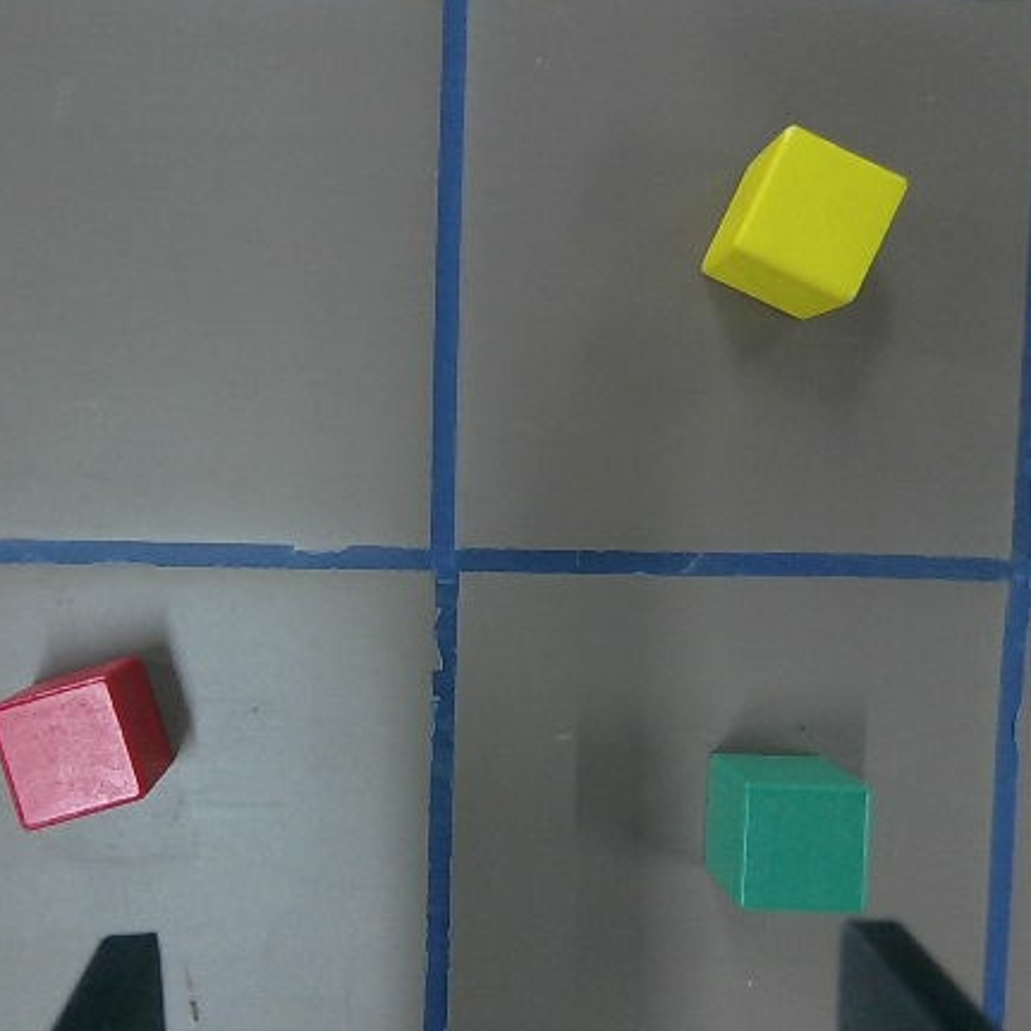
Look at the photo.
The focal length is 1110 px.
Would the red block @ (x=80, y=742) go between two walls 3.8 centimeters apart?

Nope

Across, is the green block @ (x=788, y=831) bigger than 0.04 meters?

Yep

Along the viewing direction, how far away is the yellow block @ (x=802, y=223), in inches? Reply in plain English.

The depth of the yellow block @ (x=802, y=223) is 16.1 inches.

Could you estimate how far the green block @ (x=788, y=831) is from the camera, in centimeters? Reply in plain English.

The camera is separated from the green block @ (x=788, y=831) by 42.2 centimeters.

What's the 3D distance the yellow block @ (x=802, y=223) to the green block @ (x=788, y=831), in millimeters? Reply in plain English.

Straight-line distance, the yellow block @ (x=802, y=223) to the green block @ (x=788, y=831): 228 millimeters.

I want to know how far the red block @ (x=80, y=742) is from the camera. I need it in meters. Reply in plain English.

The distance between the lens and the red block @ (x=80, y=742) is 0.416 meters.

